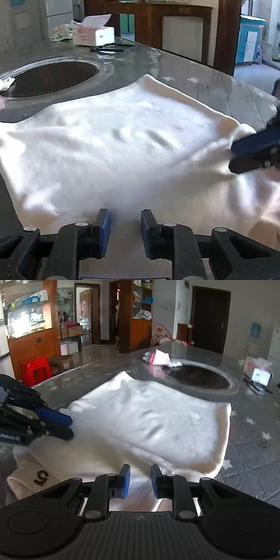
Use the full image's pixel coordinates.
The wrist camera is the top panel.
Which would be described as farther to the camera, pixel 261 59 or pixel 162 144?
pixel 261 59

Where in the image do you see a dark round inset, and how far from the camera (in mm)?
(58, 77), 485 mm

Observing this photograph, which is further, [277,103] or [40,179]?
[277,103]

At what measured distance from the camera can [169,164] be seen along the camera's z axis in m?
0.232

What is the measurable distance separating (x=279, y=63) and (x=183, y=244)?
4.212m

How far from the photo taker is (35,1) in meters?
3.389

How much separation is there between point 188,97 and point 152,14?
5.339 feet

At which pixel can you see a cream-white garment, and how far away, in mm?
(111, 151), 251 mm

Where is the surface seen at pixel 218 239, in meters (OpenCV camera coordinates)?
(0.032, 0.039, 0.084)

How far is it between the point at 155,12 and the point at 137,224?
1875 mm

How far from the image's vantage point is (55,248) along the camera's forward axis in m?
0.075

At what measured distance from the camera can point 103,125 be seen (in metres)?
0.292

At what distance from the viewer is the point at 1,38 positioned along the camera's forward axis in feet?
11.263

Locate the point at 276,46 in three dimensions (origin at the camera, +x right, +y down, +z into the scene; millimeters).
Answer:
(2432, -1689, 3391)

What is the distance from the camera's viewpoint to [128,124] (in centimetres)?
29.8

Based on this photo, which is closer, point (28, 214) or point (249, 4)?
point (28, 214)

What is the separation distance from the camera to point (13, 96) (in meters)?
0.408

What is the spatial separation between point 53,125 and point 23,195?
126 millimetres

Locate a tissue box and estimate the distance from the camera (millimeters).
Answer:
(94, 33), 673 millimeters

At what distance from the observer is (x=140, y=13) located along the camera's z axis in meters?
1.745
